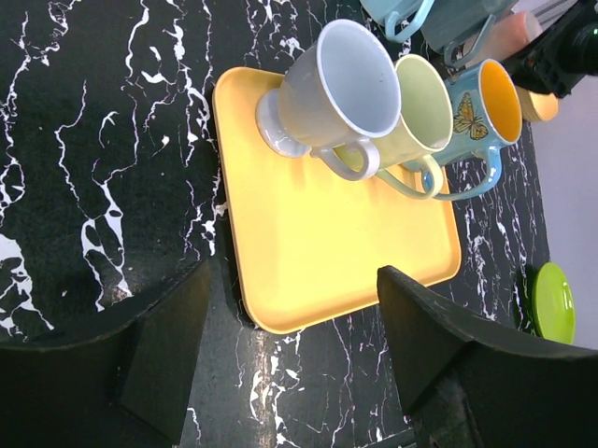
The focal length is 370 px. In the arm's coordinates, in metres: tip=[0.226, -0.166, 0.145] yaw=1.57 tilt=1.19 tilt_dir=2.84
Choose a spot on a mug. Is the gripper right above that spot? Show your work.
Mug: pixel (358, 106)
Where the gripper would land: (181, 287)
Offset right in the picture ≈ 0.110 m
Offset up in the picture ≈ 0.148 m
Picture right, in the arm's axes = (cos(yaw), sin(yaw)) = (cos(1.57), sin(1.57)) = (0.001, 1.000)
Picture up, in the arm's axes = (-sin(yaw), cos(yaw)) = (-1.000, 0.001)
Move = offset right × picture right + offset up × picture up = 0.110 × (0.001, 1.000) + 0.148 × (-1.000, 0.001) = (-0.148, 0.110) m
Goal = tip + move = (0.226, -0.166) + (-0.148, 0.110) = (0.078, -0.056) m
Distance to move = √((-0.148)² + 0.110²) = 0.184 m
Lined up (within 0.02 m)? 0.184 ≥ 0.02, so no
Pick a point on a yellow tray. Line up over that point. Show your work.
Yellow tray: pixel (314, 232)
Where the gripper would land: (181, 287)
Offset right in the picture ≈ 0.117 m
Offset up in the picture ≈ 0.054 m
Picture right, in the arm's axes = (cos(yaw), sin(yaw)) = (cos(1.57), sin(1.57)) = (0.001, 1.000)
Picture up, in the arm's axes = (-sin(yaw), cos(yaw)) = (-1.000, 0.001)
Move = offset right × picture right + offset up × picture up = 0.117 × (0.001, 1.000) + 0.054 × (-1.000, 0.001) = (-0.054, 0.117) m
Goal = tip + move = (0.226, -0.166) + (-0.054, 0.117) = (0.172, -0.049) m
Distance to move = √((-0.054)² + 0.117²) = 0.129 m
Already lined up (within 0.02 m)? 0.129 ≥ 0.02, so no
